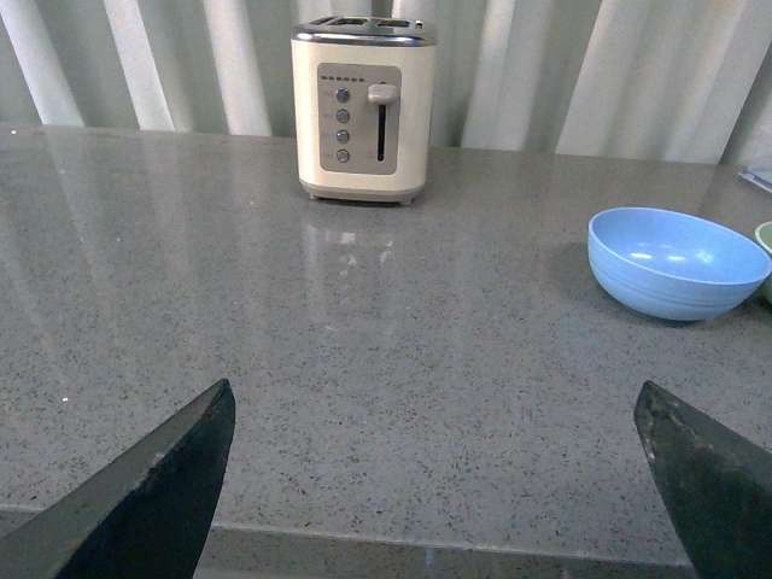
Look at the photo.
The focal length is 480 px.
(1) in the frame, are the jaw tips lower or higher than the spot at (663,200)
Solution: Lower
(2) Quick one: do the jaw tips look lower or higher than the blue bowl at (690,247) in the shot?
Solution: Lower
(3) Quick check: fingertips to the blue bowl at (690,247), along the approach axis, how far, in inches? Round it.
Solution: ~12 inches
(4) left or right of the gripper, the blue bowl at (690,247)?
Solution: Right
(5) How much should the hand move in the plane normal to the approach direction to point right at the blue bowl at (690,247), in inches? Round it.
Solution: Right: 10 inches, then down: 4 inches
